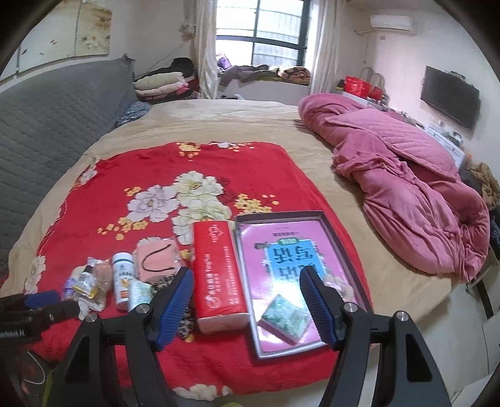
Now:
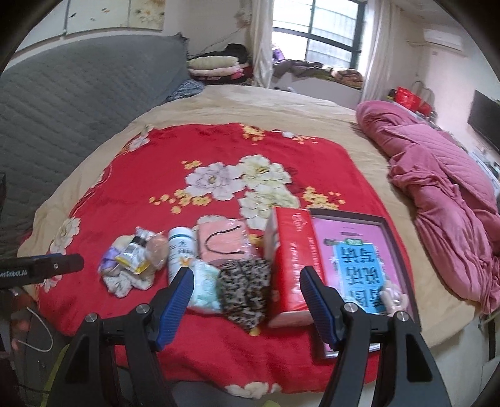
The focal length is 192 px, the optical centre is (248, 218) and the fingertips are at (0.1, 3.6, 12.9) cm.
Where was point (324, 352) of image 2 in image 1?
[257, 353]
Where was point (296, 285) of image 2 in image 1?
[210, 293]
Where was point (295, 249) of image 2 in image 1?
[209, 260]
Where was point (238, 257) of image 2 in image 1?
[169, 273]
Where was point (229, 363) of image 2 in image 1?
[172, 368]
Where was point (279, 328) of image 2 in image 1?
[214, 334]
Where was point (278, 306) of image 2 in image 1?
[197, 313]
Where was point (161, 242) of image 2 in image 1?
[104, 268]
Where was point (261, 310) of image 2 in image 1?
[189, 318]
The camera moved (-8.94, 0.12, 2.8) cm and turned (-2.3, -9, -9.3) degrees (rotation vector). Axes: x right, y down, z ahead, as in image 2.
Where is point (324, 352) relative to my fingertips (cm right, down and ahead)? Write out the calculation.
In image 1: (257, 353)
Lens distortion: too large to triangulate
Depth ≈ 20.7 cm
Right of the camera ≈ 10.8 cm
Down from the camera ≈ 18.7 cm
From the fingertips = (right, down, depth) − fingertips = (10.8, 18.7, 20.7) − (0.1, 3.6, 12.9) = (10.7, 15.1, 7.8) cm
Between the fingers? no
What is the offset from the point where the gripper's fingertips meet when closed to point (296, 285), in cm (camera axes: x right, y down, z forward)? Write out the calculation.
In image 1: (210, 293)
Lens distortion: too large to triangulate
Depth ≈ 22.8 cm
Right of the camera ≈ 6.1 cm
Down from the camera ≈ 8.4 cm
From the fingertips = (right, down, depth) − fingertips = (6.1, 8.4, 22.8) − (0.1, 3.6, 12.9) = (6.0, 4.8, 9.9) cm
Between the fingers? no
